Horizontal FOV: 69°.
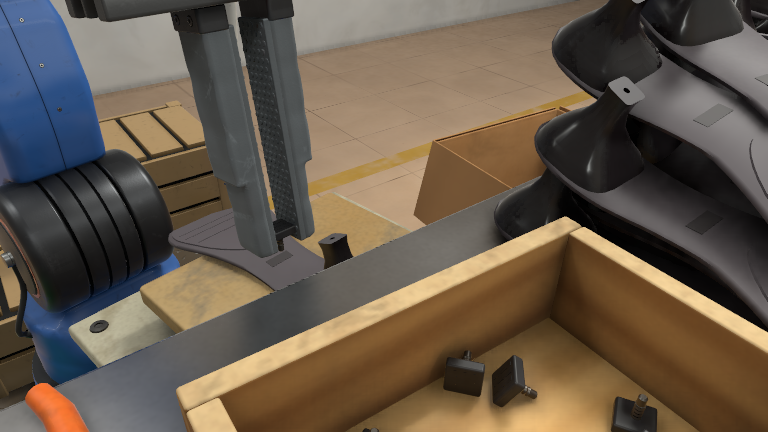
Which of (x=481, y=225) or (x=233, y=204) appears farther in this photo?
(x=481, y=225)

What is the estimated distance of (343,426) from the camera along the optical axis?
206mm

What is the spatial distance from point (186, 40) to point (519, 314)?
0.195 meters

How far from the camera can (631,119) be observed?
32.8 centimetres

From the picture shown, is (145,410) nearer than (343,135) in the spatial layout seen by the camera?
Yes

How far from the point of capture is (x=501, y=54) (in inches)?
125.07

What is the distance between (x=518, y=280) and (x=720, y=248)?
98 mm

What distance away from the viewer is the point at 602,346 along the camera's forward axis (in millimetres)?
237

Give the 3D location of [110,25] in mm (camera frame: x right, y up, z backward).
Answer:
(-1219, 849, -2479)

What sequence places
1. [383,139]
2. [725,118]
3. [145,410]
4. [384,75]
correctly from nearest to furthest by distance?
[145,410] < [725,118] < [383,139] < [384,75]

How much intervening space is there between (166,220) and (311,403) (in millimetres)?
458

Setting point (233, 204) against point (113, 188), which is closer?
point (233, 204)

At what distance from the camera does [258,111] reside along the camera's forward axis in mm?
295

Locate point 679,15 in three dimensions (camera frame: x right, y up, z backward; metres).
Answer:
(0.162, 0.110, -0.305)

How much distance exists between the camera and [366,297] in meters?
0.282

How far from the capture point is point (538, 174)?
1372 mm

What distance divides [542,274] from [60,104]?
1.624 ft

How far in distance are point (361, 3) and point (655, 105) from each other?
10.403 ft

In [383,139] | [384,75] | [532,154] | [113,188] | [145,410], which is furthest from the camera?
[384,75]

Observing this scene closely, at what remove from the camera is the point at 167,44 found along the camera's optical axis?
266.3 centimetres

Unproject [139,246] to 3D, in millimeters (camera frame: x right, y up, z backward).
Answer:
(-254, -32, -578)

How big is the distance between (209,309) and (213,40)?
189 millimetres

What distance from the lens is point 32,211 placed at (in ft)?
1.696
